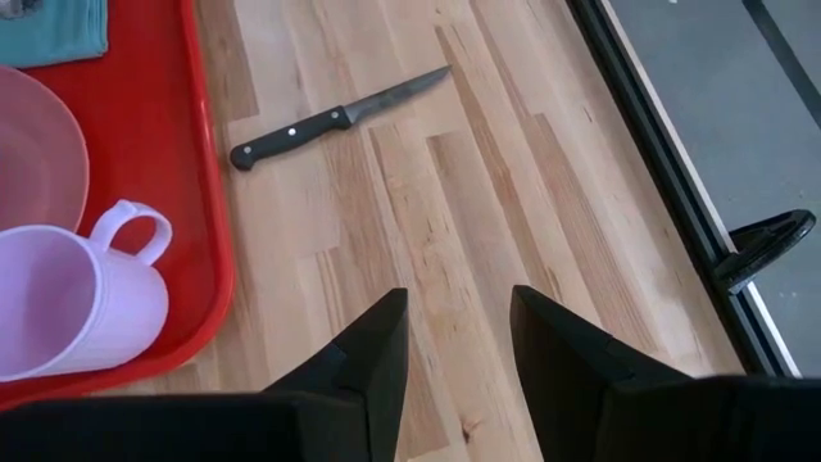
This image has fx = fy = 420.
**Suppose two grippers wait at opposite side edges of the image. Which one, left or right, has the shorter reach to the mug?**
Left

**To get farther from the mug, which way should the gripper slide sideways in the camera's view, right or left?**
Right

